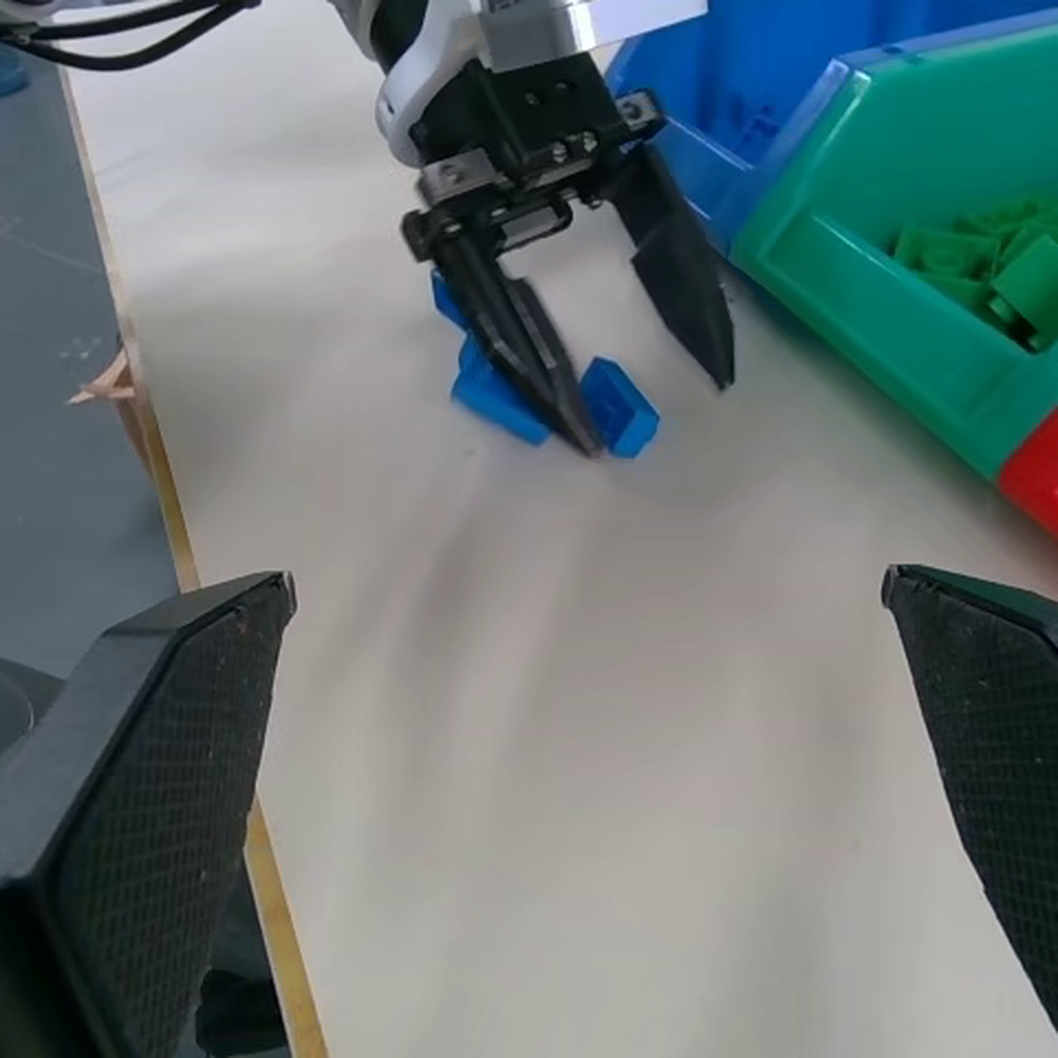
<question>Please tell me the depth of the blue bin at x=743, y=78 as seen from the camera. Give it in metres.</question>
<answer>around 0.359 metres</answer>
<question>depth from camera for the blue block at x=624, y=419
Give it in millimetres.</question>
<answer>around 250 millimetres</answer>
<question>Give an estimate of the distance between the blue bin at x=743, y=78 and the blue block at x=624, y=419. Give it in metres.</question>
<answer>around 0.199 metres</answer>
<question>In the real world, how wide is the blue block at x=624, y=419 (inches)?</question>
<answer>around 0.6 inches</answer>
